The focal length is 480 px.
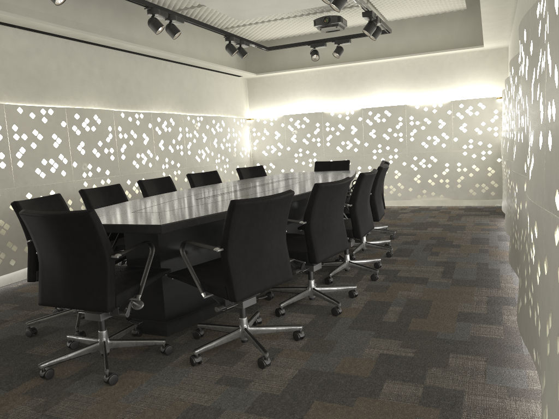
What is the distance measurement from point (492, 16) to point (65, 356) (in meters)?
4.42

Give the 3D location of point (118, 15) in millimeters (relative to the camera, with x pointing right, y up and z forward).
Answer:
(-1650, 1998, 4970)

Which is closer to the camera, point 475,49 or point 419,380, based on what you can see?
point 419,380

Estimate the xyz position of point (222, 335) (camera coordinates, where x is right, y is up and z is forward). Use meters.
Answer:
(-0.30, -0.66, 2.54)

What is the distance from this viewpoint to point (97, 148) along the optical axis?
462 cm

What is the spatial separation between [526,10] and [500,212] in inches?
132

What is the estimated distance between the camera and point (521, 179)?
7.72 ft

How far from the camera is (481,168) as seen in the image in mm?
6302

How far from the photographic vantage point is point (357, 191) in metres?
3.23

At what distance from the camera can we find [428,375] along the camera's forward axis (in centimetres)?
198

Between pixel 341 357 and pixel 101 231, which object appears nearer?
pixel 101 231

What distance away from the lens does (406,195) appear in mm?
6725

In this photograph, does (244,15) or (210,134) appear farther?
(210,134)

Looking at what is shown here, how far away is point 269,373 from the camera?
6.82 ft

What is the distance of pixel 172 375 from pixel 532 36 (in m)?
1.96

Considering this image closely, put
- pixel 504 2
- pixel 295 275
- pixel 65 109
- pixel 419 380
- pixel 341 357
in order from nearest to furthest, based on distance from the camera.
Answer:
pixel 419 380 < pixel 341 357 < pixel 295 275 < pixel 504 2 < pixel 65 109

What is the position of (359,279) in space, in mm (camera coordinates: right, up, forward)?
(562, -493, 3401)

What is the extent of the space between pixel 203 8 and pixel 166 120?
1.30 meters

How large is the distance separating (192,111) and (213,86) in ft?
2.17

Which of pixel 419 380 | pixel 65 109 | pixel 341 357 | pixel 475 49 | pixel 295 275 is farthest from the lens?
pixel 475 49

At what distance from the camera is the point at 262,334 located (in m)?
2.51

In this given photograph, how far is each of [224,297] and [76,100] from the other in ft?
10.4

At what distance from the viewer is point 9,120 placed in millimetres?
3775
